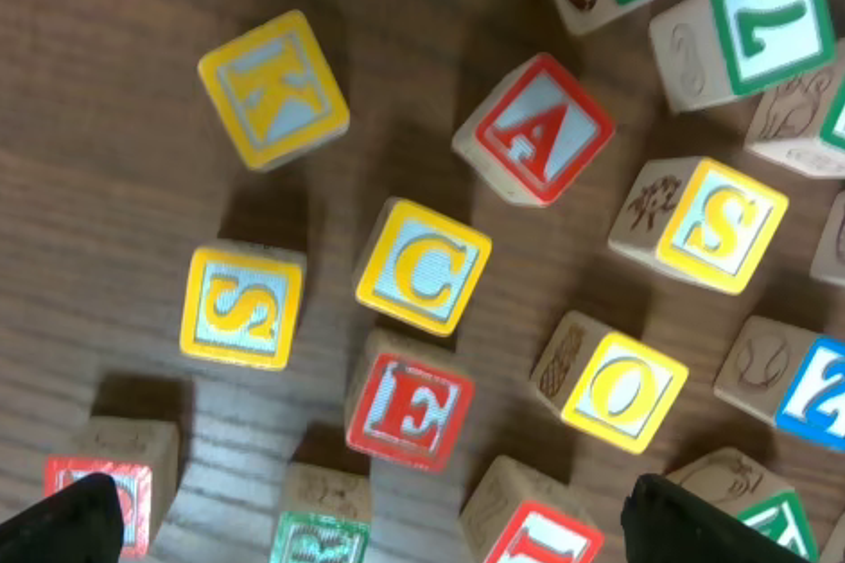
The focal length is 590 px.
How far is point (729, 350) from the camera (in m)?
0.201
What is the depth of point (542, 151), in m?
0.155
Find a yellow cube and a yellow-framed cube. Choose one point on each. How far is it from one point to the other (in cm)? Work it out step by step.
Yellow cube: pixel (266, 76), depth ≈ 14.6 cm
Yellow-framed cube: pixel (246, 277), depth ≈ 15.7 cm
Gap in the image plane ≈ 5.1 cm
Depth gap = 15.7 - 14.6 = 1.1 cm
Total distance = sqrt(gap in the image plane^2 + depth gap^2) = sqrt(5.1^2 + 1.1^2) = 5.2 cm
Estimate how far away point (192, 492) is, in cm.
19.9
